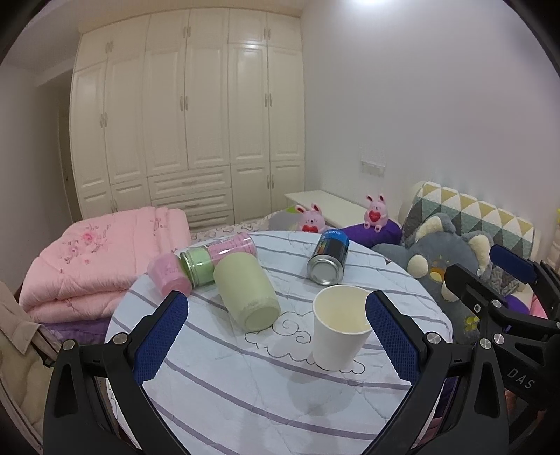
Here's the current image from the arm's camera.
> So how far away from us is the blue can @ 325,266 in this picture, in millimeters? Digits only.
342
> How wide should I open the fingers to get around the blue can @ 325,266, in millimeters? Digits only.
58
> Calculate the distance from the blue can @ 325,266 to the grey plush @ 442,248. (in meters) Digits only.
0.614
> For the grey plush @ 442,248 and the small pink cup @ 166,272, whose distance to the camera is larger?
grey plush
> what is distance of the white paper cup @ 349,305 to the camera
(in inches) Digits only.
9.0
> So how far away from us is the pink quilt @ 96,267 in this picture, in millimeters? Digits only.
632
